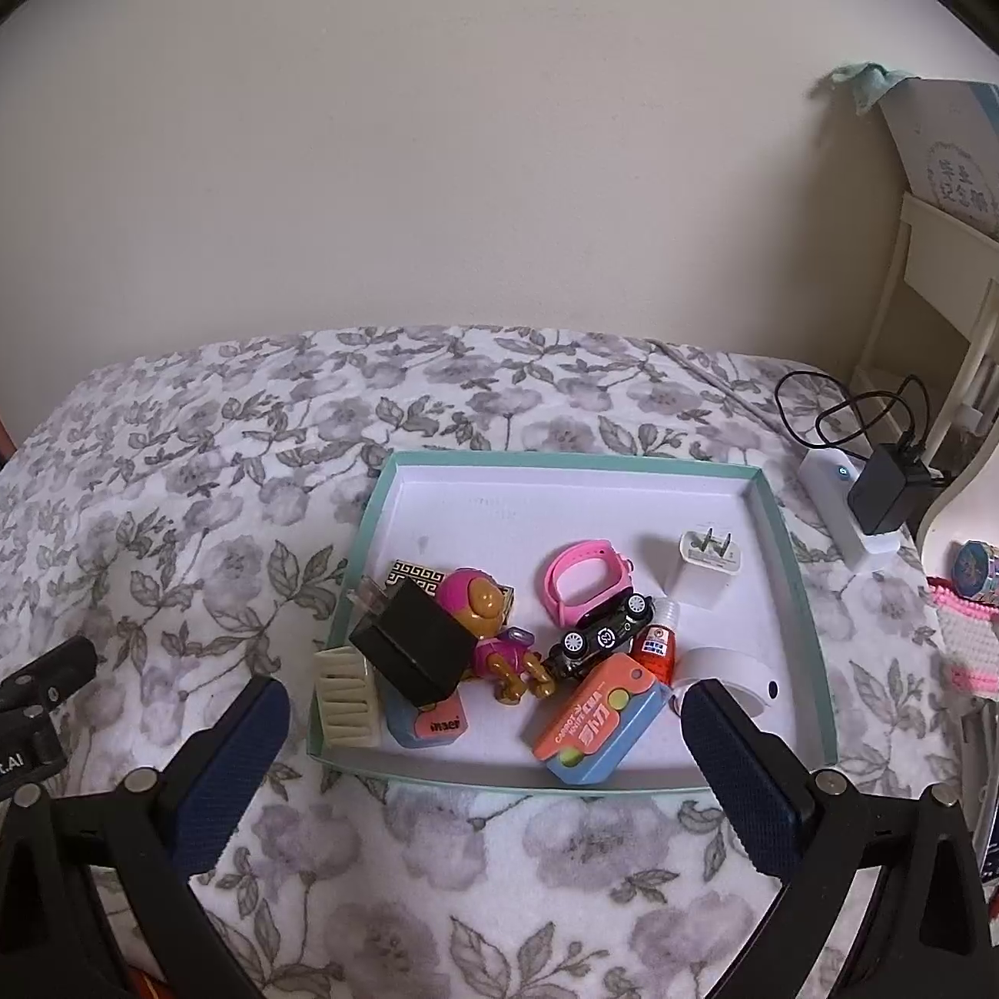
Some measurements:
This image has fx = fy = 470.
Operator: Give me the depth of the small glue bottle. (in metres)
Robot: 0.249 meters.
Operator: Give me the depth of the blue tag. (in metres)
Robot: 0.226 meters.
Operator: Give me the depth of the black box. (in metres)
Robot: 0.210 meters.
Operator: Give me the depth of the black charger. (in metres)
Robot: 0.246 meters.
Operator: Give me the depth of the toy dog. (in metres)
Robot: 0.241 meters.
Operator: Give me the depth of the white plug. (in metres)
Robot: 0.253 meters.
